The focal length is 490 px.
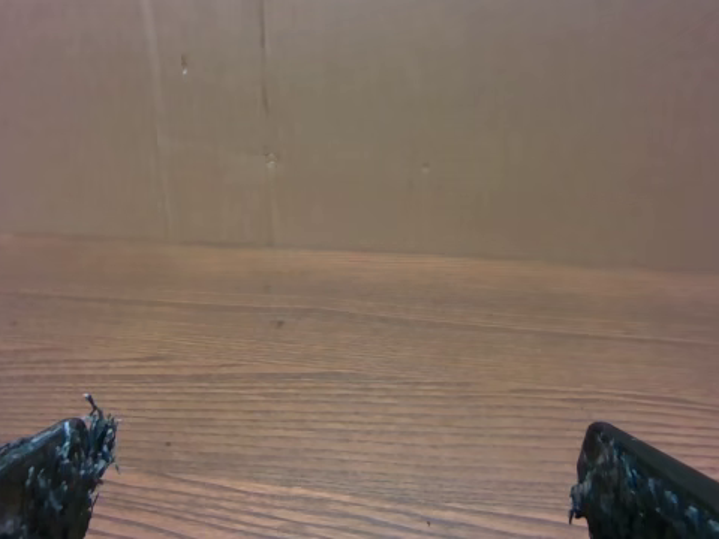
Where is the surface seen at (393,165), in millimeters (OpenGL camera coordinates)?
(40, 127, -594)

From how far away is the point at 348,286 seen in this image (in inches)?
21.68

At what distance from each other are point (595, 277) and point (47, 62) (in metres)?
0.72

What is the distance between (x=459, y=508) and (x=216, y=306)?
31.7 centimetres

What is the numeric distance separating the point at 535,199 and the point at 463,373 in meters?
0.28

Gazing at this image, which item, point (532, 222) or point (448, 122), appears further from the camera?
point (532, 222)

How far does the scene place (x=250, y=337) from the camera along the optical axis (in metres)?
0.46

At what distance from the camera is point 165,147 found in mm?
613

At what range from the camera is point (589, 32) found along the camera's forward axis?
51.7cm

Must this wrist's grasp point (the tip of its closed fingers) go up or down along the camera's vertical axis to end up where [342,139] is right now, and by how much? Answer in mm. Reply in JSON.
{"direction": "up", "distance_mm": 191}

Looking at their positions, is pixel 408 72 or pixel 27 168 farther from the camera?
pixel 27 168

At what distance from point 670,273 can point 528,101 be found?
0.27 meters

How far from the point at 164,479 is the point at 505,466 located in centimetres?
22.3

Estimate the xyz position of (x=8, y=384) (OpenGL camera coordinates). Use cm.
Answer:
(-28.9, -9.4, -38.7)

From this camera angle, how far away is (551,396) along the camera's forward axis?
0.39 meters

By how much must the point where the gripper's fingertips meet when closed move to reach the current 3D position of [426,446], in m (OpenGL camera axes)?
(0.049, -0.089, -0.244)

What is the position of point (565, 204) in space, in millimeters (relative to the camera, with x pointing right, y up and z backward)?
(248, 79, -592)

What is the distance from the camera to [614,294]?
0.55 m

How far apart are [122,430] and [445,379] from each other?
0.826ft

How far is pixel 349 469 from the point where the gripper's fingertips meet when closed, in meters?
0.24

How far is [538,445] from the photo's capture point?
0.34m

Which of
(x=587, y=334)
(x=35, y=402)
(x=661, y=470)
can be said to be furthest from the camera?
(x=587, y=334)

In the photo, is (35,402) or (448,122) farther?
(448,122)

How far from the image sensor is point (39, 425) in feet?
1.13

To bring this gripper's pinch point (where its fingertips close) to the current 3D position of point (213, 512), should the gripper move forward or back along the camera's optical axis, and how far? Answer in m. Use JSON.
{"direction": "forward", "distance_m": 0.192}

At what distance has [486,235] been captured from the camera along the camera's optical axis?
0.62 meters

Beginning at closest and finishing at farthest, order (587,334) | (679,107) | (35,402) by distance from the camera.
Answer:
(35,402) < (587,334) < (679,107)
